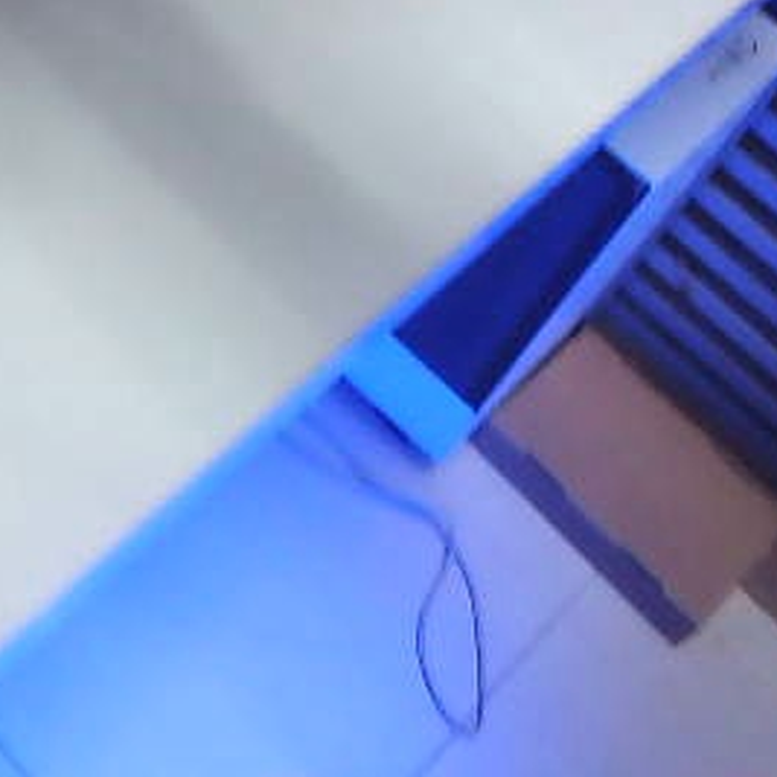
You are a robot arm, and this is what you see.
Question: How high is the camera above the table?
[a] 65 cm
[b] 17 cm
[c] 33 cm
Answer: [c] 33 cm

